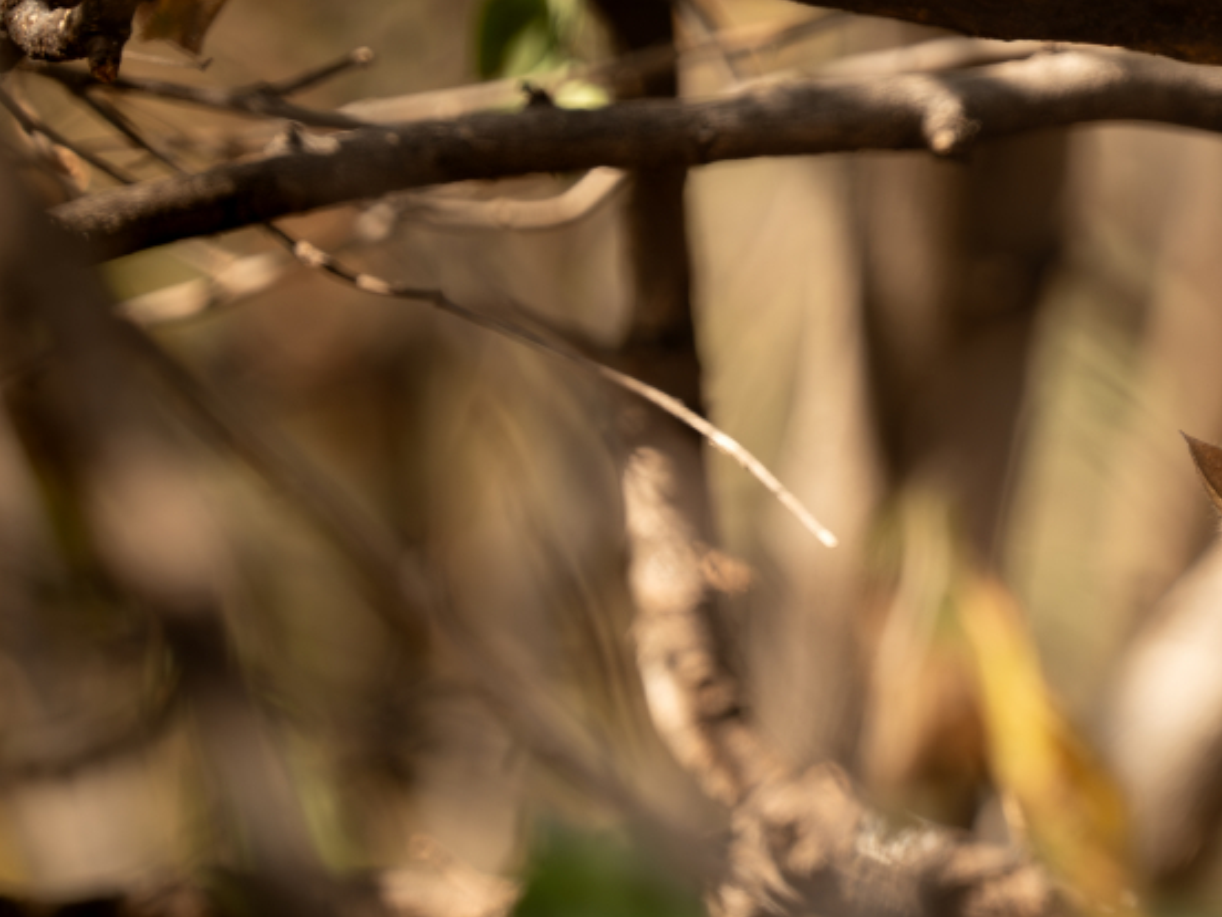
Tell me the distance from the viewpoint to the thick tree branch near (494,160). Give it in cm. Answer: 28.0
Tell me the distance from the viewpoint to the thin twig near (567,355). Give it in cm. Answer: 26.3
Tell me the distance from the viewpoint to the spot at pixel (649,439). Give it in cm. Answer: 40.1
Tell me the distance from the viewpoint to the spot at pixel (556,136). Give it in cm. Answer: 28.3
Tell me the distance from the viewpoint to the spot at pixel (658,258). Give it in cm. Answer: 41.9
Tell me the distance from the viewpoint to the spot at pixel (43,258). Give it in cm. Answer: 11.1
